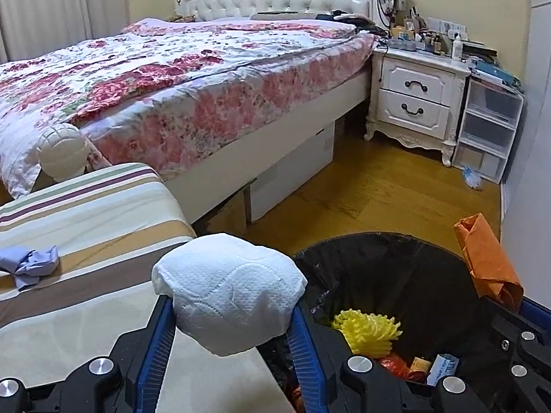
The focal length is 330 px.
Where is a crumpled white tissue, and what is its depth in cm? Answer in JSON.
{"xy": [229, 291], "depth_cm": 10.8}
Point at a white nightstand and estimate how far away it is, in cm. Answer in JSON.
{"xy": [416, 98], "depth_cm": 140.7}
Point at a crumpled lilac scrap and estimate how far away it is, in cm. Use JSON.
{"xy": [23, 262], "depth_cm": 22.0}
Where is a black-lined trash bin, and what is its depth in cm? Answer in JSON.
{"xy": [411, 248], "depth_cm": 32.8}
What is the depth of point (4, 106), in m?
0.80
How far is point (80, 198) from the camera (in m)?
0.32
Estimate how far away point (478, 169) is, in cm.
138.0
